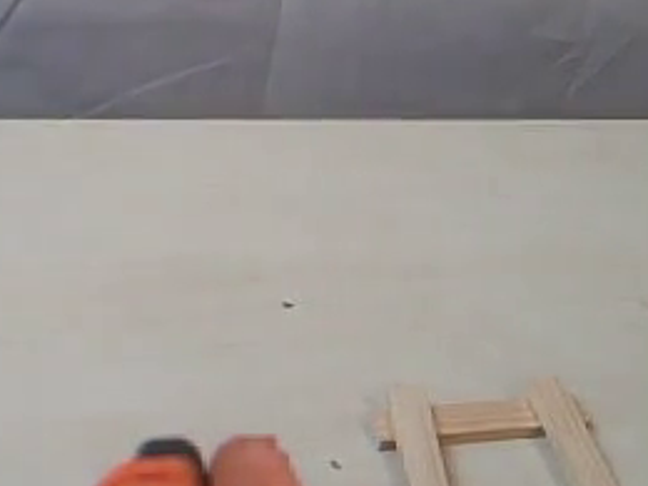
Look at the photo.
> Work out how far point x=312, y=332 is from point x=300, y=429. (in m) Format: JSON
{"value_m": 0.073}
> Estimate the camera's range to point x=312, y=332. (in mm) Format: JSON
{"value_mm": 619}
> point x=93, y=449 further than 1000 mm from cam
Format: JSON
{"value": false}
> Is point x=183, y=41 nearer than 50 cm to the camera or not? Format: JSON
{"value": false}
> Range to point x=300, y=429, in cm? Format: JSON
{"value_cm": 55.7}
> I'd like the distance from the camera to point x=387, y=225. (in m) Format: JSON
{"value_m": 0.720}
